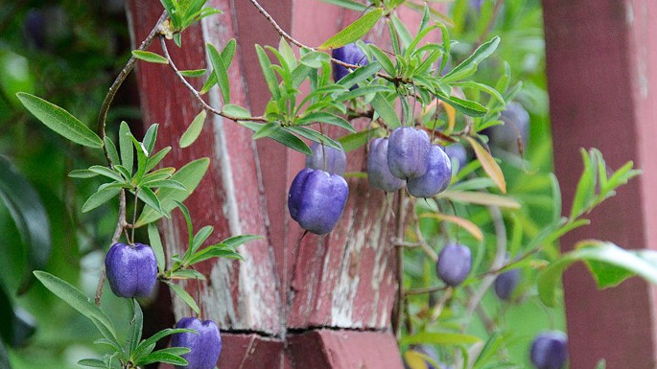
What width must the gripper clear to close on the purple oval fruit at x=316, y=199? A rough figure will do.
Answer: 2 cm
